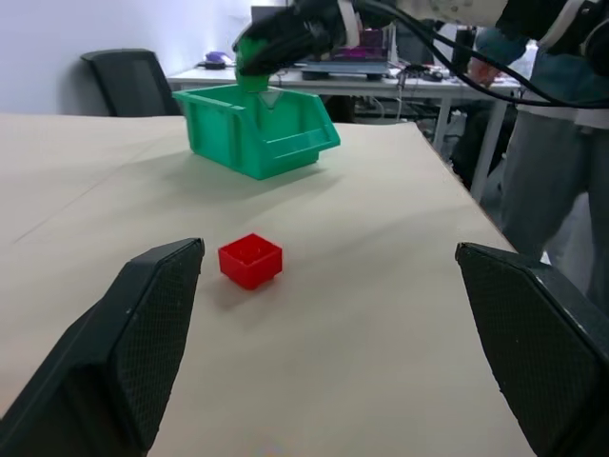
[request] please estimate depth for the spot at pixel x=141, y=396
Report lengths in centimetres. Digits only.
[reply] 6.5
[request] Estimate depth: the spot at pixel x=336, y=244. Report lengths in centimetres. Digits only.
[reply] 30.9
[request] Range to the spot at pixel x=344, y=291? Report lengths in centimetres. Digits only.
[reply] 25.0
[request] What's the front-to-back distance from the spot at pixel x=242, y=268 to the spot at pixel x=540, y=197, relative to the camera? Report lengths in centimetres. Digits only.
[reply] 62.9
